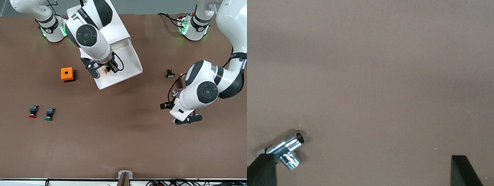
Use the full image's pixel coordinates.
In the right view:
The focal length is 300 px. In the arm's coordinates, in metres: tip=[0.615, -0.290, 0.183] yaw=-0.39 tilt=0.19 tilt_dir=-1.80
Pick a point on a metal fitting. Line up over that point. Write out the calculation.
Metal fitting: pixel (288, 148)
Spot straight below the gripper: (367, 68)
Error right in the picture ≈ -0.100 m
Error up in the picture ≈ -0.094 m
Picture right, in the arm's axes = (cos(yaw), sin(yaw)) = (cos(-0.39), sin(-0.39)) = (0.925, -0.380)
Picture up, in the arm's axes = (-sin(yaw), cos(yaw)) = (0.380, 0.925)
Move = error right * picture right + error up * picture up = -0.100 * (0.925, -0.380) + (-0.094) * (0.380, 0.925) = (-0.128, -0.049) m
Goal = tip + move = (0.615, -0.290) + (-0.128, -0.049) = (0.487, -0.339) m
Length of the move = sqrt((-0.128)^2 + (-0.049)^2) = 0.137 m
Lined up already (within 0.02 m)? 0.137 >= 0.02, so no
